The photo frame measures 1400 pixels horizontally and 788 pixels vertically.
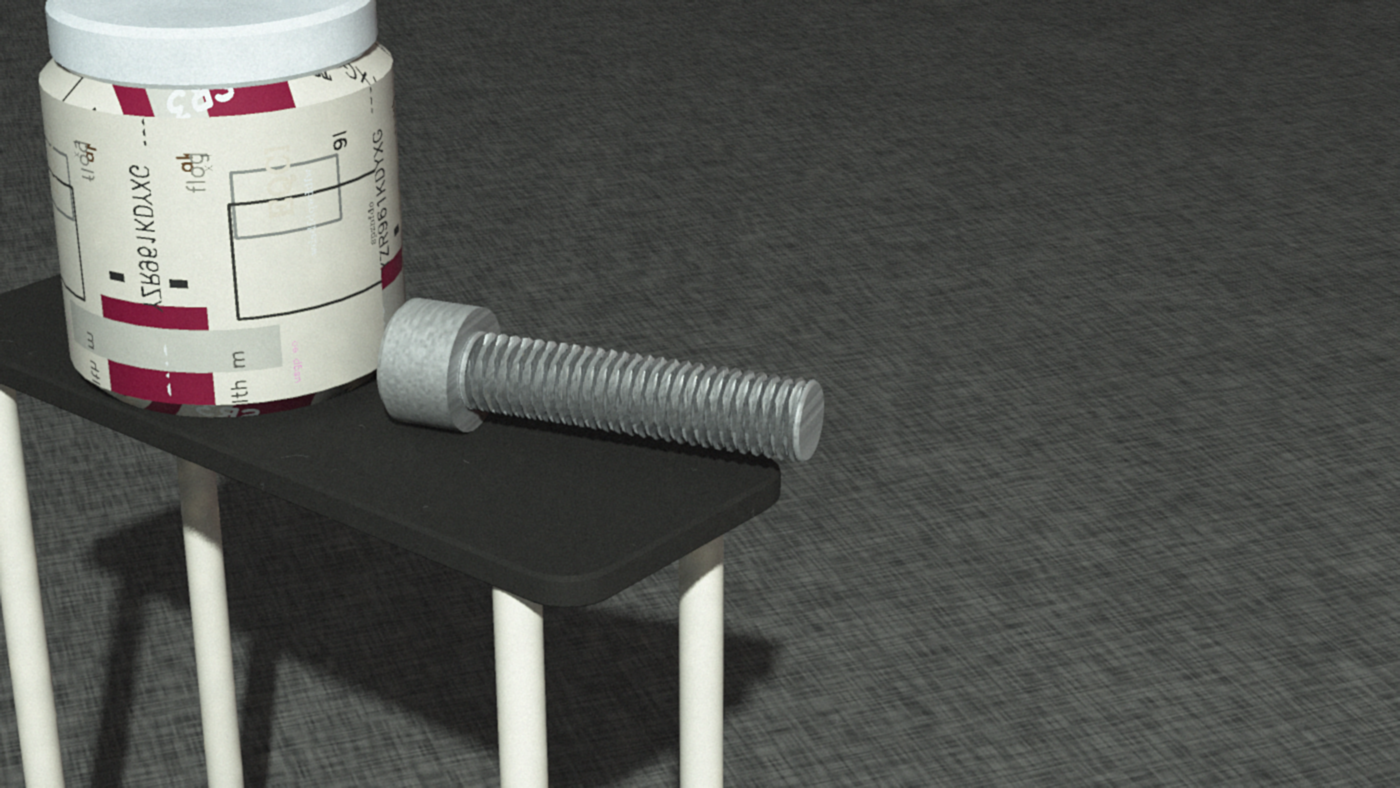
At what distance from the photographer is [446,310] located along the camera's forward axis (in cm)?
58.8

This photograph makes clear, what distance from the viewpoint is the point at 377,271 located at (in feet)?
2.004

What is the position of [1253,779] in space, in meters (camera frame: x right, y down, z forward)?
(0.199, 0.139, 0.870)

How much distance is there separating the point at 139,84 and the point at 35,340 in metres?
0.111

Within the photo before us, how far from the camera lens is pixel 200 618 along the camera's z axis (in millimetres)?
743

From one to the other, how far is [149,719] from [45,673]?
0.219 meters

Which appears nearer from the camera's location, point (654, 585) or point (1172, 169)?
point (654, 585)

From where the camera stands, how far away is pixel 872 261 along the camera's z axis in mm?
1361

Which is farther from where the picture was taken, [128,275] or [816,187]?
[816,187]

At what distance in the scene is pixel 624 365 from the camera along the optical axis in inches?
22.63

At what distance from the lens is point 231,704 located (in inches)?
29.82

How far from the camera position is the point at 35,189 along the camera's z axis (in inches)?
58.30

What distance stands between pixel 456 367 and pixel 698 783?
0.127 metres

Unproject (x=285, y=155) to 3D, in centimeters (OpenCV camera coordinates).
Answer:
(-9.9, -5.7, 57.8)

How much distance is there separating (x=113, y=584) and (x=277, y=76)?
48.3 cm

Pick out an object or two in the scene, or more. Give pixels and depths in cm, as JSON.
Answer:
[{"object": "bolt", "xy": [583, 387], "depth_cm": 57.4}]

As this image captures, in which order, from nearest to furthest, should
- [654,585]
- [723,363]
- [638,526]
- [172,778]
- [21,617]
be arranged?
[638,526] → [21,617] → [172,778] → [654,585] → [723,363]

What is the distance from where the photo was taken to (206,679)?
75.1 centimetres
